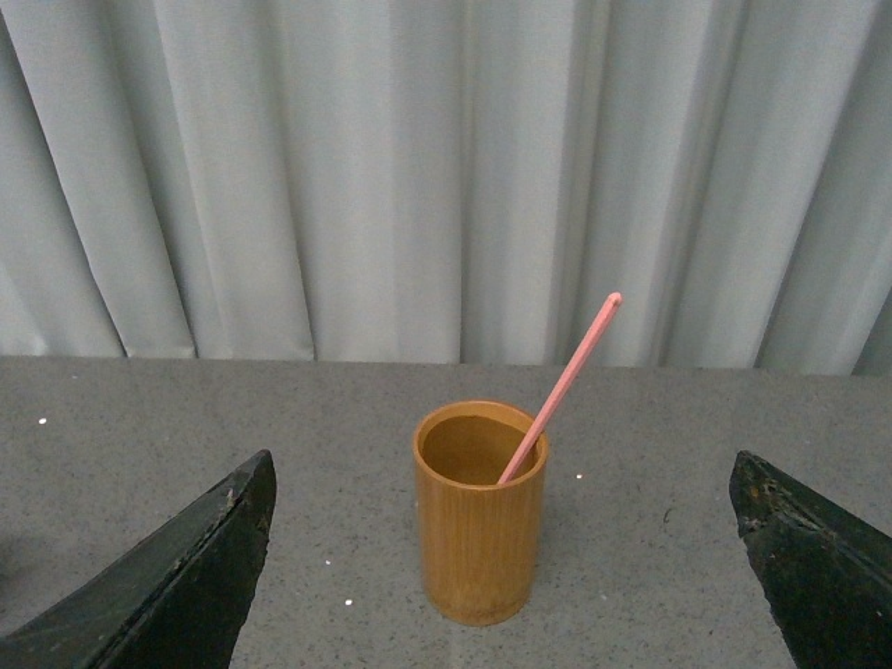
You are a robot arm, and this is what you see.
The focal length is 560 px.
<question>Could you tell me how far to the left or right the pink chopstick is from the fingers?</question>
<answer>right 79mm</answer>
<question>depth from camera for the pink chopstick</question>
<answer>289mm</answer>
